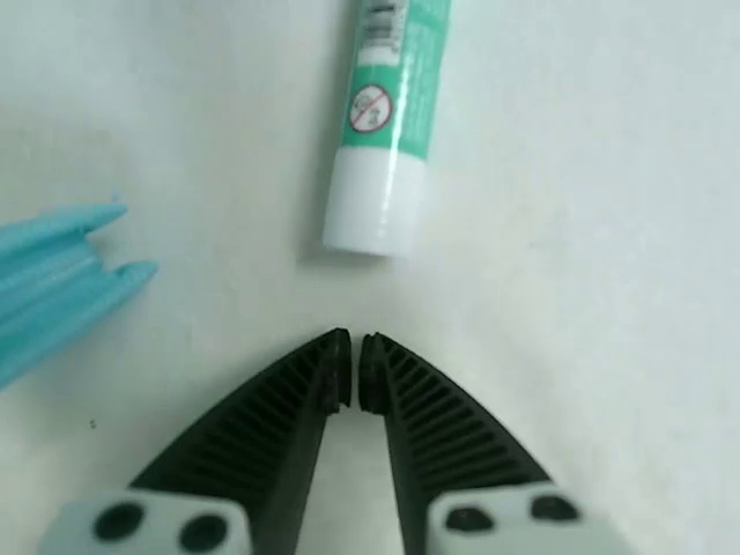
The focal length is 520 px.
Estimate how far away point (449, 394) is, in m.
0.11
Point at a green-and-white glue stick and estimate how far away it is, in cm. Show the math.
Pixel: (387, 127)
Opposite edges: (344, 116), (433, 132)
Span in pixels = √((433 - 344)² + (132 - 116)²) = 90 px
Actual span ≈ 2.3 cm
Distance from the camera = focal length × actual span / span in pixels = 520 × 2.3 / 90 = 13.3 cm
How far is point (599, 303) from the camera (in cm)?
13.5
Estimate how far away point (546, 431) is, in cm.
13.5
